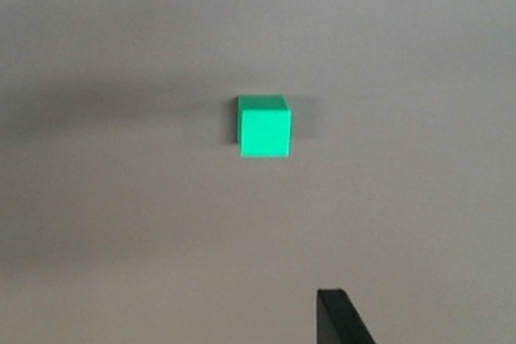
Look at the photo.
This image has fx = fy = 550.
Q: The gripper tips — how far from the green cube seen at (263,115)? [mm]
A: 246
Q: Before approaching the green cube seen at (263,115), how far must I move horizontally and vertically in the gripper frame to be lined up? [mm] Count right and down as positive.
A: 64, -21
